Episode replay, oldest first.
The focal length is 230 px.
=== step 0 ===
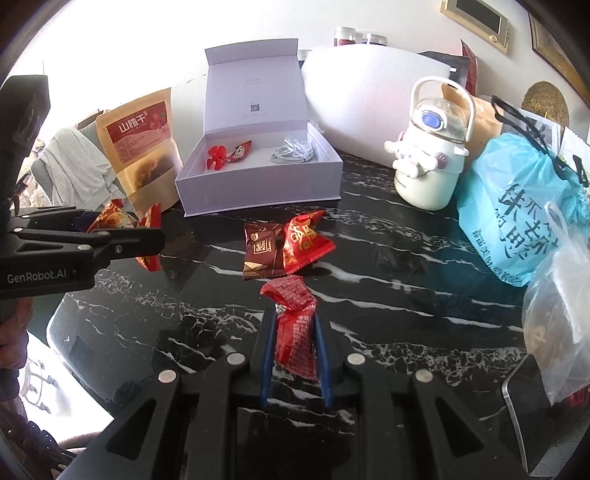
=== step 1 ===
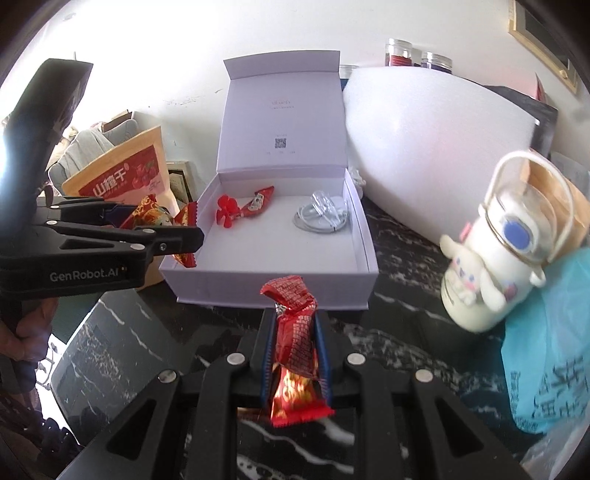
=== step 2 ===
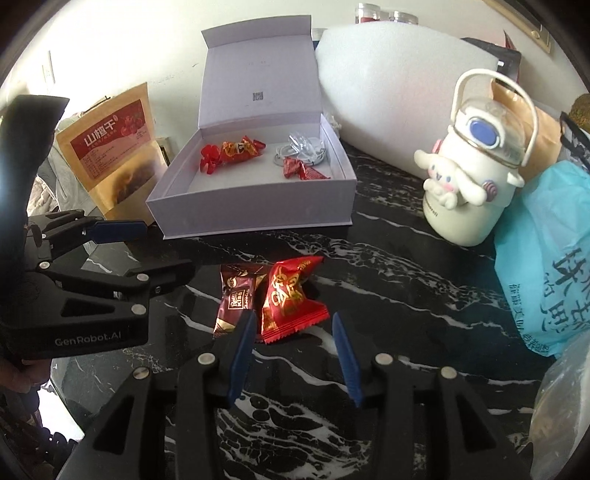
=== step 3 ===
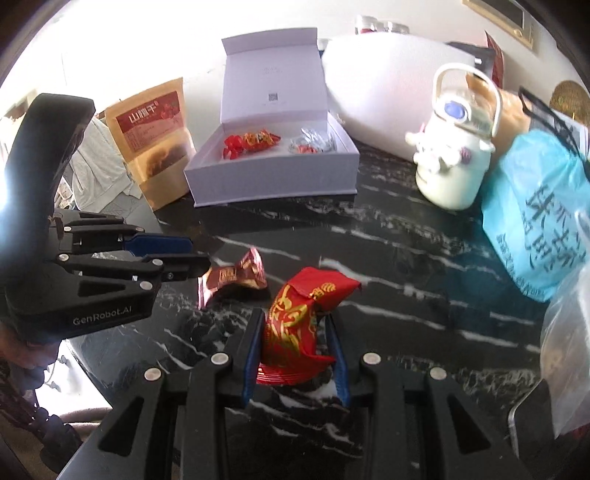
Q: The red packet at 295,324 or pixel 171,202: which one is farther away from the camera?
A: pixel 171,202
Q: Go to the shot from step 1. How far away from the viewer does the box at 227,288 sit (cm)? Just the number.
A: 22.1
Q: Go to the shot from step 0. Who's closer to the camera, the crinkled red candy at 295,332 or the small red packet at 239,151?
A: crinkled red candy
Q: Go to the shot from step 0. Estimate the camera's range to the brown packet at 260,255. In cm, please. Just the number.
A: 22.8
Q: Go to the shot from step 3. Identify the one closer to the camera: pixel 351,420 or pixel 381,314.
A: pixel 351,420
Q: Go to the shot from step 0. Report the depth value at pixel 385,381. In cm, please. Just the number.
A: 6.1
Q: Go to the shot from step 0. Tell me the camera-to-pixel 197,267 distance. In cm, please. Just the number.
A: 23.1
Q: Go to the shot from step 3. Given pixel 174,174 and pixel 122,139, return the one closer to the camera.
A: pixel 122,139
